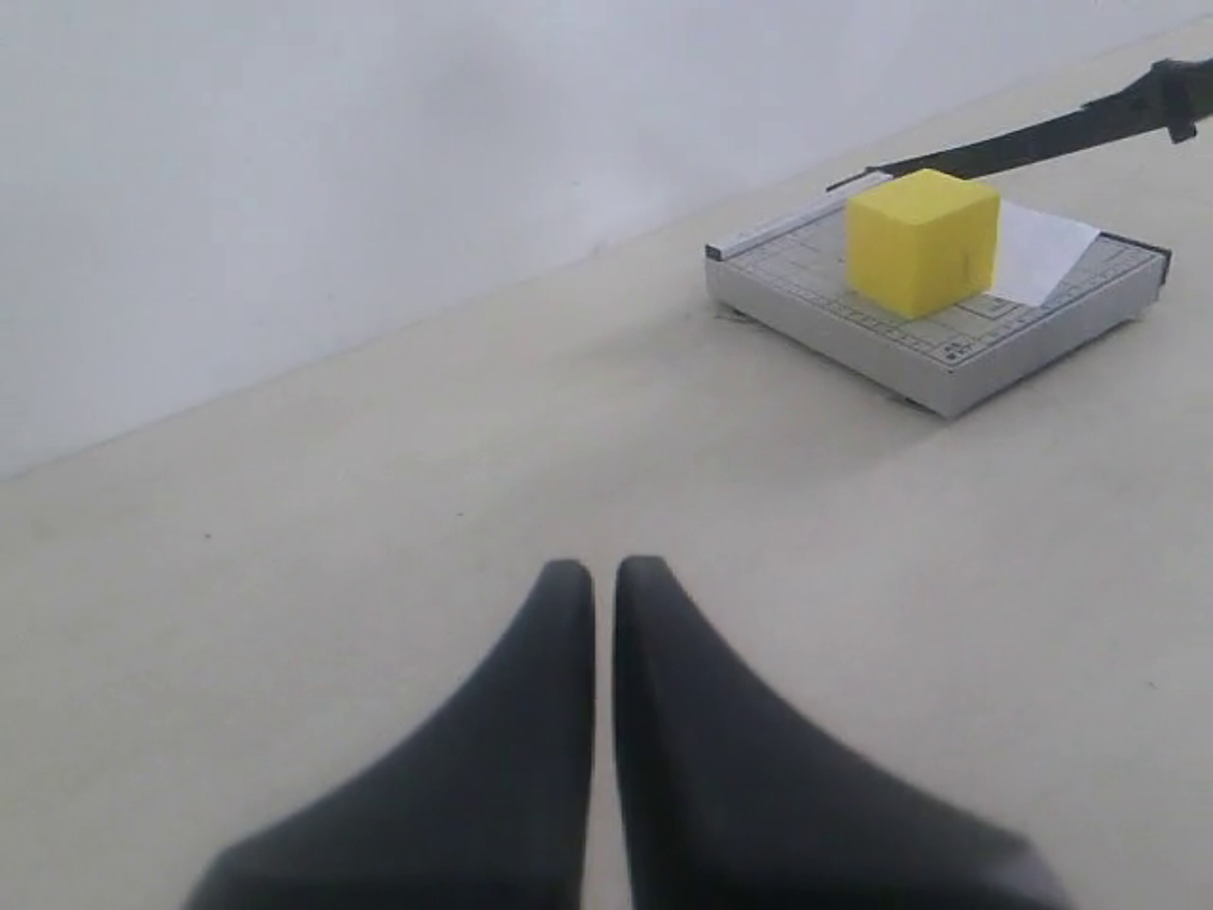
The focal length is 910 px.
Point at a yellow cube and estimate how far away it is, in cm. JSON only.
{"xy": [920, 228], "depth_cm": 50.6}
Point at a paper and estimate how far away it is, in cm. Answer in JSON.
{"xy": [1043, 245], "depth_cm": 58.2}
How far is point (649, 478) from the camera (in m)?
0.52
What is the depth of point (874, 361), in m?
0.54
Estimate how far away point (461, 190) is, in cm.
69.9
